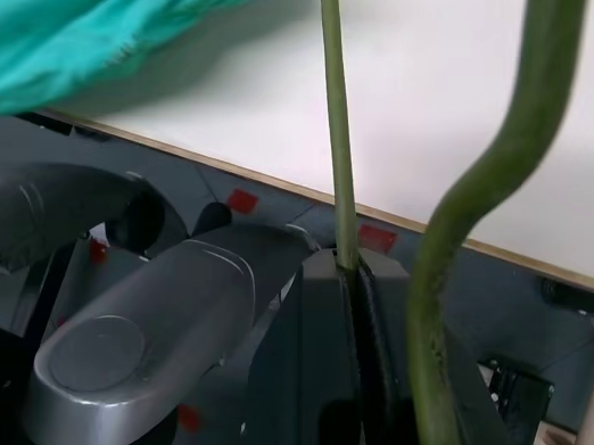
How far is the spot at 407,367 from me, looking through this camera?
6.1 cm
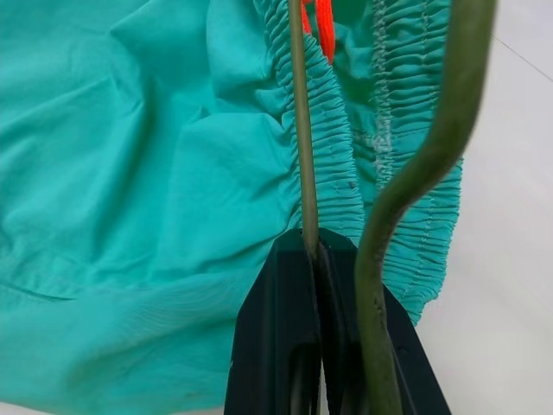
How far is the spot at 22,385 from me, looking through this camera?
10.7 cm
